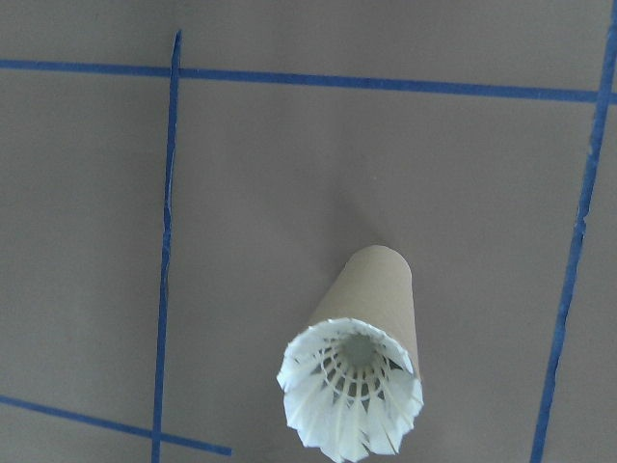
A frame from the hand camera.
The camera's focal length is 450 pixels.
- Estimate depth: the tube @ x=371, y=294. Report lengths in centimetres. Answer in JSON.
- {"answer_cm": 28.5}
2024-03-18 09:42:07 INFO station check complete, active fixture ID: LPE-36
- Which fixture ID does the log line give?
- The log line gives the fixture ID LPE-36.
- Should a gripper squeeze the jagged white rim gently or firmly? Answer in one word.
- Gently
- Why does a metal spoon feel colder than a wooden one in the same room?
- Metal conducts heat away from your hand faster than wood does.
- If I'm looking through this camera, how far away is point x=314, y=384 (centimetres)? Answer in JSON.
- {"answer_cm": 25.7}
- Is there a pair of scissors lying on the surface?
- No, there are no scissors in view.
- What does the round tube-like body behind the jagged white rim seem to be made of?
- It seems to be made of cardboard or a similar stiff material.
